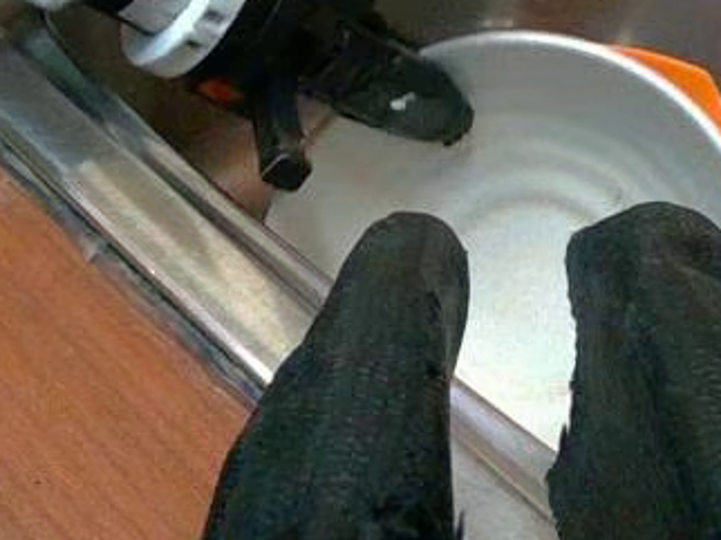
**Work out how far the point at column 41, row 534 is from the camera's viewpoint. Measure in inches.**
6.3

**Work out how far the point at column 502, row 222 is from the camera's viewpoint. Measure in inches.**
13.1

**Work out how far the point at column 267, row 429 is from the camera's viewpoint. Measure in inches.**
2.8

